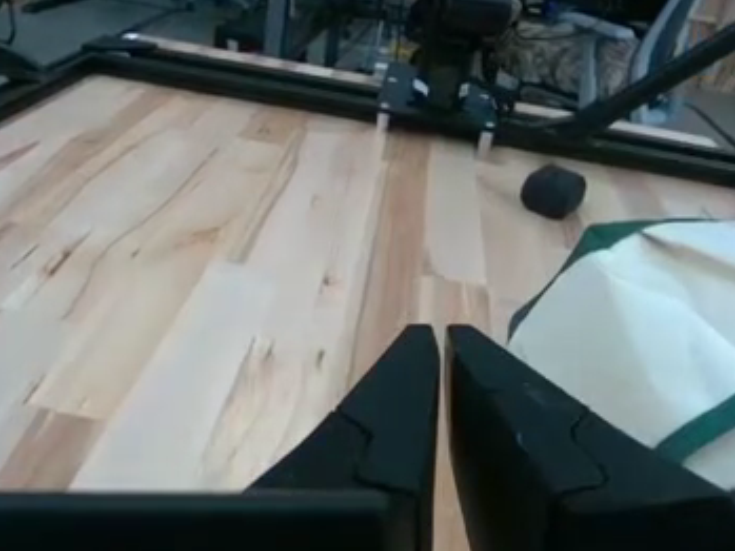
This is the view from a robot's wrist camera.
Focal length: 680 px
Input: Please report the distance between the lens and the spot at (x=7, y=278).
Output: 15.9 inches.
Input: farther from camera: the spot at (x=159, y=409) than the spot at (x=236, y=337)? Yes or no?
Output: No.
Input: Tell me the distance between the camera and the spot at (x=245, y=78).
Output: 31.4 inches.
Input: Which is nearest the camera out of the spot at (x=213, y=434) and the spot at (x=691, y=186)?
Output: The spot at (x=213, y=434).
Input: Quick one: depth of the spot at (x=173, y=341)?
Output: 14.8 inches.
